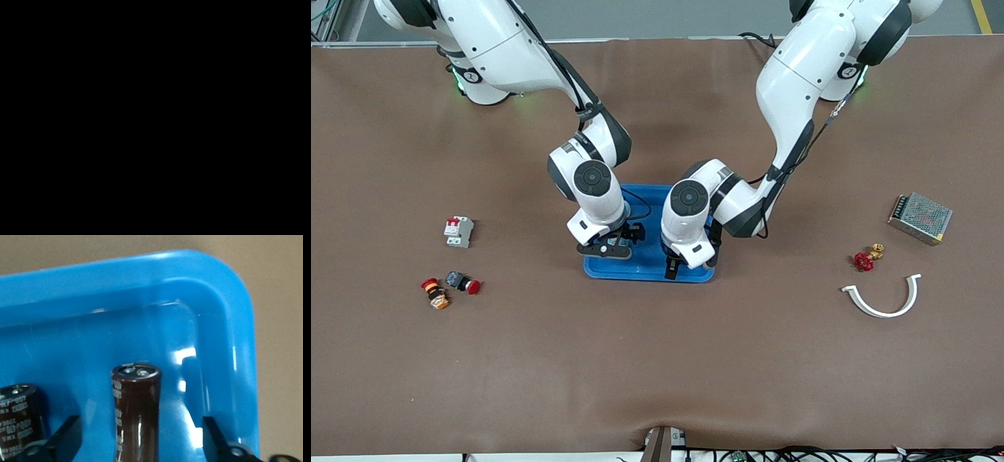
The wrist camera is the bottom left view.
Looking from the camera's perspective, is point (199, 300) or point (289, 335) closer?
point (199, 300)

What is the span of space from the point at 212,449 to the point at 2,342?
143mm

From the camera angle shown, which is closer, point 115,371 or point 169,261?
point 169,261

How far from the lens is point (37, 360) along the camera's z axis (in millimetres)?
143

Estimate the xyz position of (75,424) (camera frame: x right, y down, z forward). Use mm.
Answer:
(-49, 49, 143)

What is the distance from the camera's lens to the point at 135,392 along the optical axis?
0.116 metres

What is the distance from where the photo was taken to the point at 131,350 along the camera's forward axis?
0.466 ft

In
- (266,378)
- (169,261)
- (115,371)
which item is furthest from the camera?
(266,378)

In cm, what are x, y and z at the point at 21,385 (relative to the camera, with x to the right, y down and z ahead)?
(-8.2, 2.3, 14.0)

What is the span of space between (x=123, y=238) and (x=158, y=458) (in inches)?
5.37

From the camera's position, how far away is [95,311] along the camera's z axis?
135 mm

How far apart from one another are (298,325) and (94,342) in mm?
134

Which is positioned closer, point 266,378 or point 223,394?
point 223,394

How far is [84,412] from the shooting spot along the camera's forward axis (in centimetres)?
15.1

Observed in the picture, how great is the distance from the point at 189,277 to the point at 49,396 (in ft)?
0.384

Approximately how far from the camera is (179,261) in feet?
0.334

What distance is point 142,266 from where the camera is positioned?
10.2 cm

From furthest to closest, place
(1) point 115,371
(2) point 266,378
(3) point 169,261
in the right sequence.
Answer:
(2) point 266,378 > (1) point 115,371 > (3) point 169,261

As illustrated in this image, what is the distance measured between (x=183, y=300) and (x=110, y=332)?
0.049 metres

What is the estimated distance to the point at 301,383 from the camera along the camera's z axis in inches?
6.02

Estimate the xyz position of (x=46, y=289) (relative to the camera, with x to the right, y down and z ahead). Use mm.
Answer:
(-49, -28, 104)

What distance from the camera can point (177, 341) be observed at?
0.463ft

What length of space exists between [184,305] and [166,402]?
0.215 ft
